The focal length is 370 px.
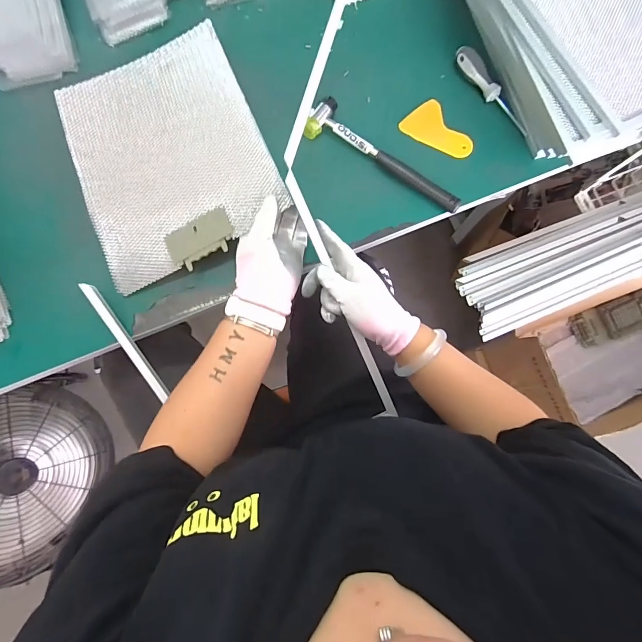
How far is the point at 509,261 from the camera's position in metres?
0.674

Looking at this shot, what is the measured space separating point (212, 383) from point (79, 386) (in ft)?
3.309

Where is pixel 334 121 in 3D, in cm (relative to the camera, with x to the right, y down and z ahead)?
(1.9, -27.7, 50.8)

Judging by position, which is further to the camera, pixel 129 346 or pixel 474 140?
pixel 474 140

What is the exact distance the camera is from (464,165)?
531 millimetres

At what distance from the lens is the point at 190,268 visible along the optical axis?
46.4 cm

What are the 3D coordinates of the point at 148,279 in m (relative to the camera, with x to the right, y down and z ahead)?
(-0.222, -0.054, 0.473)

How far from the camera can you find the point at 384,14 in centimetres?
56.7

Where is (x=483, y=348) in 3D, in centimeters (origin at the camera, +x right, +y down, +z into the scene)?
(44.9, 7.7, 101.1)

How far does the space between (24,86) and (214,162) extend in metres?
0.321

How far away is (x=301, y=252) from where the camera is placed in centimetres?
48.5

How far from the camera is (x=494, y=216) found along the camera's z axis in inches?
40.65

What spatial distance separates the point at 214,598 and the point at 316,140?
0.525m

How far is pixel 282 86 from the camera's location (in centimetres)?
50.8

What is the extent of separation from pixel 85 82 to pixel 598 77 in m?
0.686

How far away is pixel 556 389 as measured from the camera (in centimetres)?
74.6

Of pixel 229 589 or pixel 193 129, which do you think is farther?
pixel 193 129

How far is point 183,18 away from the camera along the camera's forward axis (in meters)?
0.555

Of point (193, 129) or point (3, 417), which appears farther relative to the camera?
point (3, 417)

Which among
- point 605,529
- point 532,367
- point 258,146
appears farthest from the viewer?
point 532,367

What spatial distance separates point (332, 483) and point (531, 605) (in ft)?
0.480

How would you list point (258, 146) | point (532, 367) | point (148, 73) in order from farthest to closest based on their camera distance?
point (532, 367)
point (148, 73)
point (258, 146)

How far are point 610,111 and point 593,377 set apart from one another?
67.5cm
